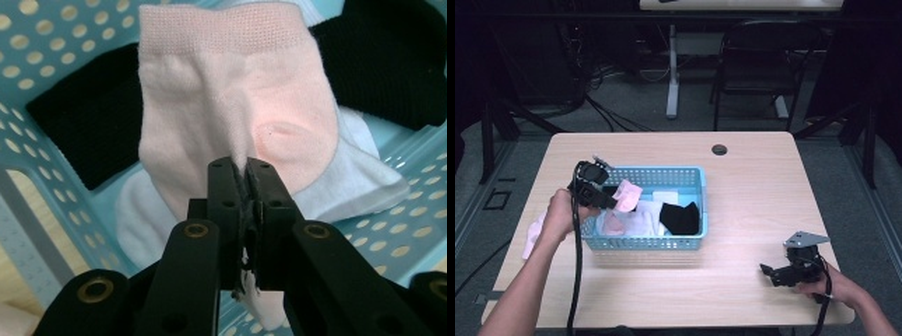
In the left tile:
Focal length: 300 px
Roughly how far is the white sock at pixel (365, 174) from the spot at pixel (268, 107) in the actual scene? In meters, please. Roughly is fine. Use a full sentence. Going straight from the white sock at pixel (365, 174) to the spot at pixel (268, 107) covers 0.09 m.
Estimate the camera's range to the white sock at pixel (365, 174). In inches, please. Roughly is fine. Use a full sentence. The z-distance from the camera to the white sock at pixel (365, 174) is 7 in.
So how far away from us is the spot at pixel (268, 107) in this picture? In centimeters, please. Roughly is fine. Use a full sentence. The range from the camera to the spot at pixel (268, 107) is 14 cm.
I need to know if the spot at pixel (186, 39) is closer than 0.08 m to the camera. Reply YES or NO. NO.
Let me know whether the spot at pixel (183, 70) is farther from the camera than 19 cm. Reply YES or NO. NO.
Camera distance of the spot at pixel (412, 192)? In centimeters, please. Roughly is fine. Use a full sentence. From the viewpoint of this photo, the spot at pixel (412, 192) is 19 cm away.
